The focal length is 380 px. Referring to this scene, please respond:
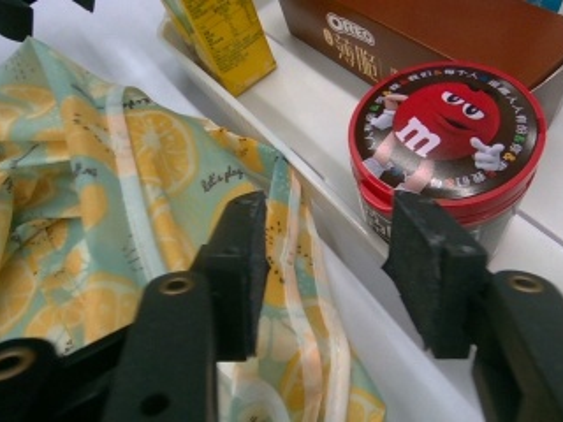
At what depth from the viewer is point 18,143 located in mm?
222

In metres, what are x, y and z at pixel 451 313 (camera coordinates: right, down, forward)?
(0.034, 0.020, 0.073)

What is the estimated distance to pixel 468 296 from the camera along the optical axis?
7.2 cm

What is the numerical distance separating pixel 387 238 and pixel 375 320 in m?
0.050

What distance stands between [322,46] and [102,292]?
0.217 metres

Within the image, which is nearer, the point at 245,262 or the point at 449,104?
the point at 245,262

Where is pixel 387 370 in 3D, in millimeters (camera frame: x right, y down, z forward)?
(47, 70, 165)

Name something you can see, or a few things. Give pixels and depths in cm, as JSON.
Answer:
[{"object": "red-lidded tub", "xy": [447, 132], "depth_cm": 12.3}, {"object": "brown box", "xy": [426, 34], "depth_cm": 17.8}]

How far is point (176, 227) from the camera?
0.533 ft

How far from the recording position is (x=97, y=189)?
13.2 cm

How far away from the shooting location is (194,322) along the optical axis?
0.203ft

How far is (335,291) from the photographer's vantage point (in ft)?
0.619

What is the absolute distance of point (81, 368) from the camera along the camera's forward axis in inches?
2.55

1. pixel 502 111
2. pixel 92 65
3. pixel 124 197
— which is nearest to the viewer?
pixel 502 111

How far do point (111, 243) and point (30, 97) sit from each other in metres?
0.152

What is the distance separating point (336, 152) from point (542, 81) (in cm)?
10.9

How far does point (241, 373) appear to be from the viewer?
0.391ft

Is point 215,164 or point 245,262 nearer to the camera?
point 245,262
